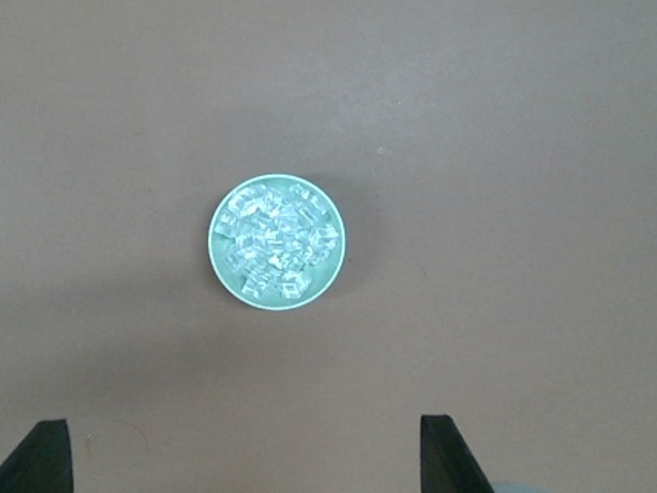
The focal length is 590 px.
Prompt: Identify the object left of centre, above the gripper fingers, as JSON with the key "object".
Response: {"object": "round light green bowl holding clear pieces"}

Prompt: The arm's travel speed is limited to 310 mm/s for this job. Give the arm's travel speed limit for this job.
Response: 310 mm/s

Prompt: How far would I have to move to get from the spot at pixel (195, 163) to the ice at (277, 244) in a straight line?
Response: 12.5 centimetres

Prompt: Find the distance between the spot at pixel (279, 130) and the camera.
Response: 61.7 centimetres

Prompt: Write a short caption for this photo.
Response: Bowl of clear cubes on a plain surface

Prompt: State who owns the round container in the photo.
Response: Can't tell from the photo.

